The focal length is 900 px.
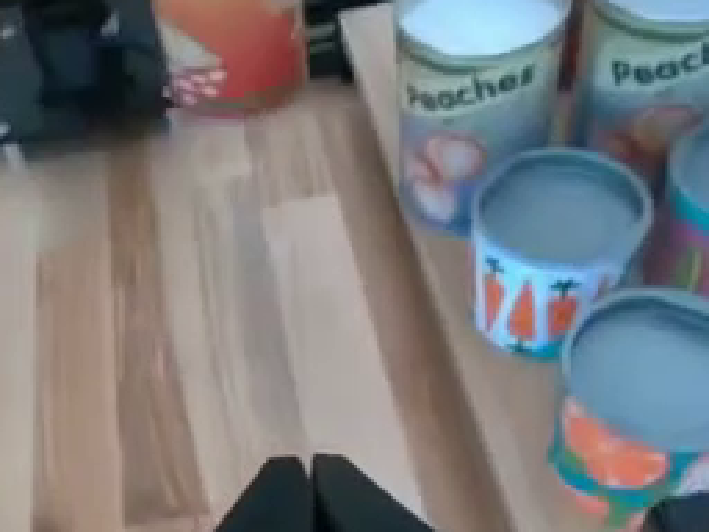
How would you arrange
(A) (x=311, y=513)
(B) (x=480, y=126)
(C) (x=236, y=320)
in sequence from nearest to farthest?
(A) (x=311, y=513), (B) (x=480, y=126), (C) (x=236, y=320)

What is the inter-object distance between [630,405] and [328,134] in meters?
0.300

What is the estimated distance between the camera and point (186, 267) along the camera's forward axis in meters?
0.490

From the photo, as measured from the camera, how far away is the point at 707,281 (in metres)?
0.370

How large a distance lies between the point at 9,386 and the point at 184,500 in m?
0.119

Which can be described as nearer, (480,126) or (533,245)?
(533,245)

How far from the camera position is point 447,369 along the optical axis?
436 millimetres

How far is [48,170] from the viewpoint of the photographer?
0.553 metres

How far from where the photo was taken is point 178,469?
405mm

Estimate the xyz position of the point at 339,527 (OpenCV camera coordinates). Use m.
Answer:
(-0.002, 0.024, 0.083)

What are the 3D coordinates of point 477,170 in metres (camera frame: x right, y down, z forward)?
(0.050, -0.040, 0.401)

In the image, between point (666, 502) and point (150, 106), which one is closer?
point (666, 502)

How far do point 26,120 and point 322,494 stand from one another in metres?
0.508

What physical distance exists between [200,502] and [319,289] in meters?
0.133

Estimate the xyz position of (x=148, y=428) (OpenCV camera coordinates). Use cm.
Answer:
(-10.0, 7.8, 42.1)

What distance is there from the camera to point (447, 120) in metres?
0.389

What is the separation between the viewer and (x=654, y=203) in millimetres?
415

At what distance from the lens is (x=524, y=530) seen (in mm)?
335

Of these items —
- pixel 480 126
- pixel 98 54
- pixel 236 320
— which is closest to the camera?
pixel 480 126

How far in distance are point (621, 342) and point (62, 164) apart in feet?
1.214

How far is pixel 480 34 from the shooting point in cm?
37.0

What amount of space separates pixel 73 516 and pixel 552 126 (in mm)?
272
